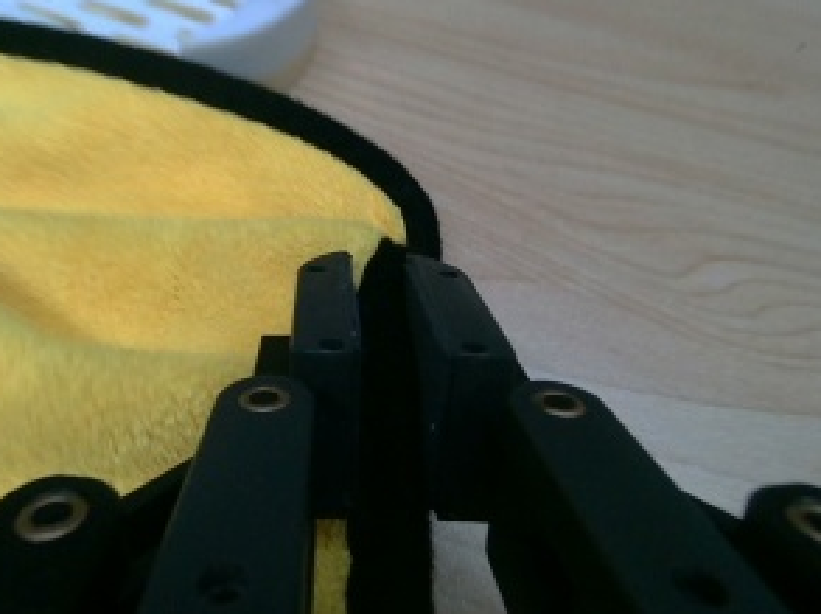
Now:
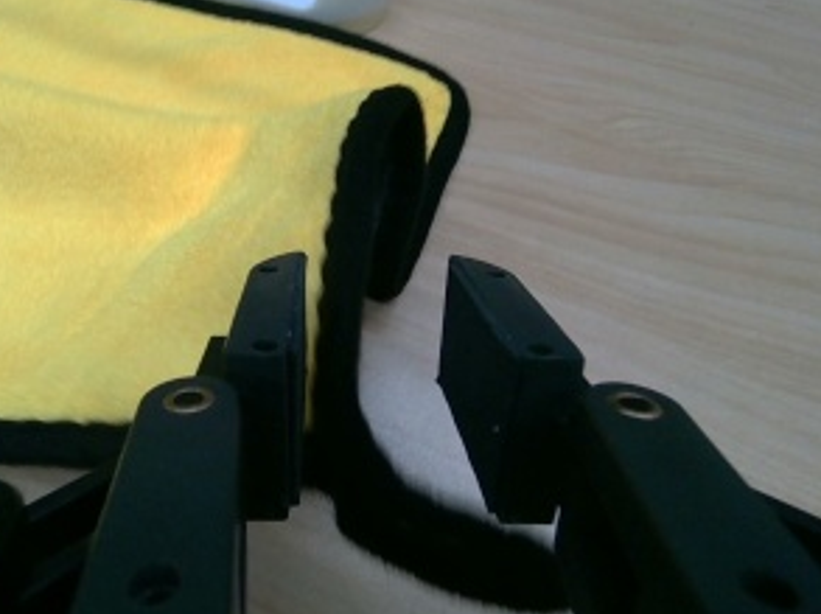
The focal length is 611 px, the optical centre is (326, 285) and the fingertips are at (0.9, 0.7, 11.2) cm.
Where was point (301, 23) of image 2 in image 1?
[178, 78]
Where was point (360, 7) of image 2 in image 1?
[266, 59]
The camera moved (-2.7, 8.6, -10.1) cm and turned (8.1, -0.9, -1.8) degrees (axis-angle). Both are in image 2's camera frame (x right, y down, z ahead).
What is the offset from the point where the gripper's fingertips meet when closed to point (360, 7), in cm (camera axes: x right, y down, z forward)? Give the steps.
Match in image 1: (266, 59)
Lens distortion: small
Corrected for the turn = (266, 59) rotated by (-8.1, 0.9, 1.8) degrees = (283, 152)
Parallax in y = 152 - 7 = 145 px
Pixels from centre = 152 - 285 = -133 px
Depth = (focal length * move down - pixels from centre * move ahead) / parallax = (611 * 8.6 - (-133) * (-10.1)) / 145 = (5254.6 - 1343.3) / 145 = 3911.3 / 145 = 27.0 cm
Right of the camera = (x - centre x) * depth / focal length = (360 - 326) * 27.0 / 611 = 1.5 cm
Down from the camera = (y - centre y) * depth / focal length = (7 - 285) * 27.0 / 611 = -12.3 cm
From the fingertips = (right, down, depth) - fingertips = (1.5, -12.3, 27.0) - (0.9, 0.7, 11.2) = (0.6, -13.0, 15.8) cm
Between the fingers? no
